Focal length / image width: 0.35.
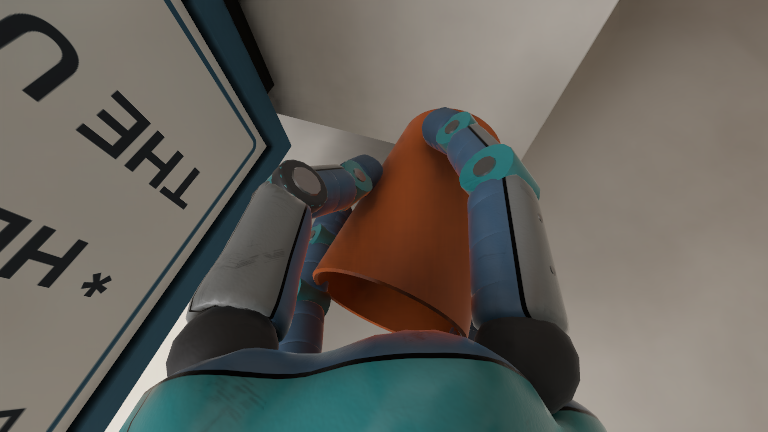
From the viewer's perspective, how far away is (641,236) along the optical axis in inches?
18.87

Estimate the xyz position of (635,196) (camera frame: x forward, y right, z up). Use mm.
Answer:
(515, 450, 35)

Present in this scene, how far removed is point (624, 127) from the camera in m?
0.589

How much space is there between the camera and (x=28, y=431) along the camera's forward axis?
229 mm

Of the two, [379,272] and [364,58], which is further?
[364,58]

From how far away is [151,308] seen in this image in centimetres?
30.3

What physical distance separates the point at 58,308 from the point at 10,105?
151 mm

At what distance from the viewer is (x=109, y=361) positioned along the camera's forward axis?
0.276 meters

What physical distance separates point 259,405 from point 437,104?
32.4 cm

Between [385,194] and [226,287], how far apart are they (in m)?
0.066

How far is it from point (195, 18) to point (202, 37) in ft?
0.048

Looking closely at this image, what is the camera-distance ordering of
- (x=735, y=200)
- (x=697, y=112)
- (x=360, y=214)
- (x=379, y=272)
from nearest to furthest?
(x=379, y=272) < (x=360, y=214) < (x=735, y=200) < (x=697, y=112)

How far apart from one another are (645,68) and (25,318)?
1066mm

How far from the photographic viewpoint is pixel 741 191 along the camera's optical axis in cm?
51.2

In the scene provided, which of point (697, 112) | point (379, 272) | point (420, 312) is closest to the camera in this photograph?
point (379, 272)

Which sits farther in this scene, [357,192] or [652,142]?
[652,142]

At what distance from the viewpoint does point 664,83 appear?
64.4 cm

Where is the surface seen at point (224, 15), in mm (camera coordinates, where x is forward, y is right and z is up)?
(277, -154, 193)

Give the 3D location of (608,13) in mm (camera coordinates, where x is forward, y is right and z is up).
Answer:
(199, 155, 140)

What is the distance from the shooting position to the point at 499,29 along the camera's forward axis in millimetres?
231

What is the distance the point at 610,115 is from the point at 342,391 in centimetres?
78.4

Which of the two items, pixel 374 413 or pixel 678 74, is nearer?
pixel 374 413

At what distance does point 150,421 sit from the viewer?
0.108ft
